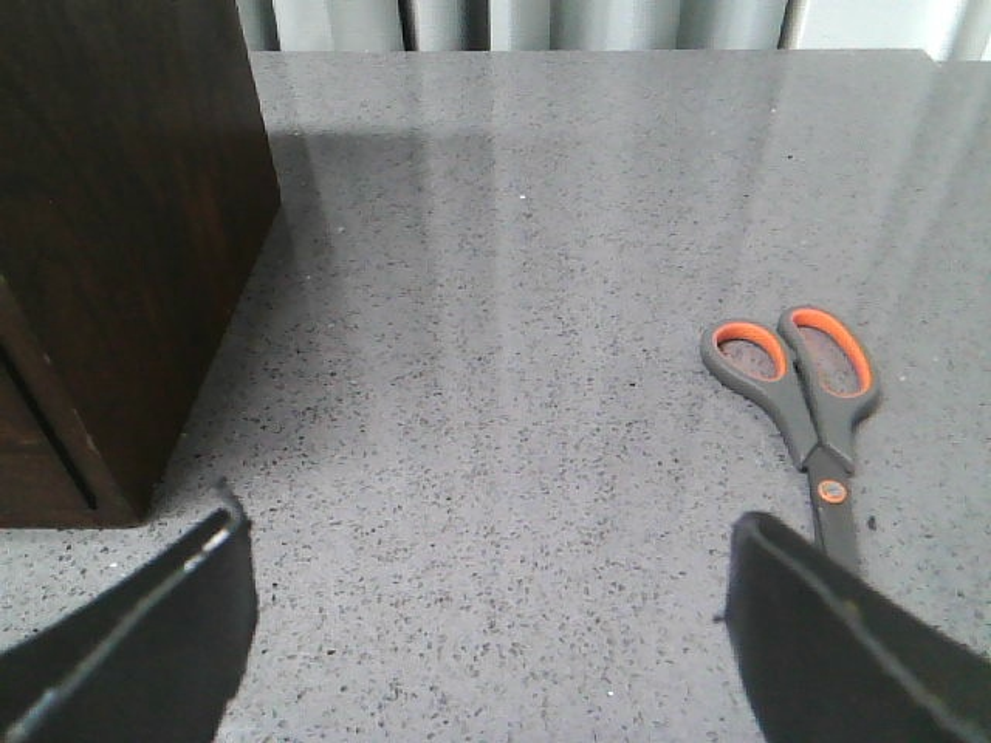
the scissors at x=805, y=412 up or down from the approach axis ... Down.
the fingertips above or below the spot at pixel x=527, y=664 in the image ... Above.
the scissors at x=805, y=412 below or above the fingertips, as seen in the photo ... Above.
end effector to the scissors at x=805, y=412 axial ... 20.7 cm.
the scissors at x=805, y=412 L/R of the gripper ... Right.
